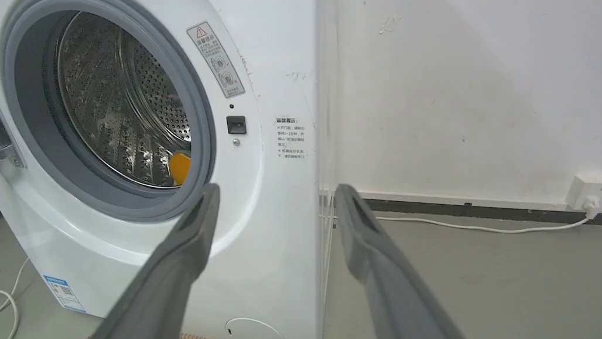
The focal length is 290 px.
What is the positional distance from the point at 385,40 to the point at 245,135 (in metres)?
0.562

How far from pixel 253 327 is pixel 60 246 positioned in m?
0.396

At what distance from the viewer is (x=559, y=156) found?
810 millimetres

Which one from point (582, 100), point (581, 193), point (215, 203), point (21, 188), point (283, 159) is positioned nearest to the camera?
point (215, 203)

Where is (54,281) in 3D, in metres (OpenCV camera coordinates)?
(-0.541, 0.247, 0.553)

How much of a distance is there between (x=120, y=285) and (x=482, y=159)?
3.096 ft

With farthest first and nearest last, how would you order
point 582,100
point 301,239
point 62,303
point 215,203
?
point 582,100
point 62,303
point 301,239
point 215,203

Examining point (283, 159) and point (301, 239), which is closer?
point (283, 159)

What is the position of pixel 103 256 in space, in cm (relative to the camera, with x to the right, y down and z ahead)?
(-35.6, 15.7, 47.1)

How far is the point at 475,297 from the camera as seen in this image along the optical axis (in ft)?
2.231

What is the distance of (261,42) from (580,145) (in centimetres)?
92.0

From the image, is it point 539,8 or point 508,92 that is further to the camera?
point 508,92

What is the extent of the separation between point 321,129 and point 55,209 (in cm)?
50.8

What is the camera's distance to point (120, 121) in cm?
54.5

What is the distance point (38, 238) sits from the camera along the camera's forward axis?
1.594ft

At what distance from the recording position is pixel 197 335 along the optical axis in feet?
1.755

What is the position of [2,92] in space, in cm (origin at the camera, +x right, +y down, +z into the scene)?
(-44.9, -11.7, 37.1)

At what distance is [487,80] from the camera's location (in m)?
0.751

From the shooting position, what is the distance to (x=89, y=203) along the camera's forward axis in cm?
44.3

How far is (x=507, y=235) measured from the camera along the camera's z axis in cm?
84.9

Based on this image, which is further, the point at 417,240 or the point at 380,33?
the point at 417,240

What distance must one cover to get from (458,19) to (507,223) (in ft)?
1.926

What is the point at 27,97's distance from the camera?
0.383 meters
